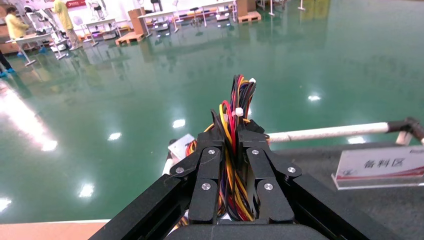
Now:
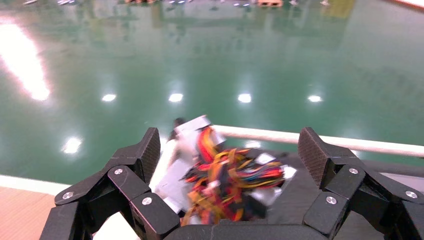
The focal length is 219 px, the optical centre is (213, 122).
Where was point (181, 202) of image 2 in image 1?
hidden
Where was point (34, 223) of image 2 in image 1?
out of view
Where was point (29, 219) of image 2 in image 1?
out of view
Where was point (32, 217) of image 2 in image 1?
out of view
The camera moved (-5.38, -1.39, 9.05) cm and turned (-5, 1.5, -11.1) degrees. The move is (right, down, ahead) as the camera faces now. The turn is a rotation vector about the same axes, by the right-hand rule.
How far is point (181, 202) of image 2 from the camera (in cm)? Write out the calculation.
Same point in image 1: hidden, so can't triangulate
Depth by eye ~ 31.4 cm
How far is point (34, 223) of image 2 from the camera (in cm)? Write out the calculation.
Same point in image 1: out of view, so can't triangulate
Depth by eye ~ 38.0 cm
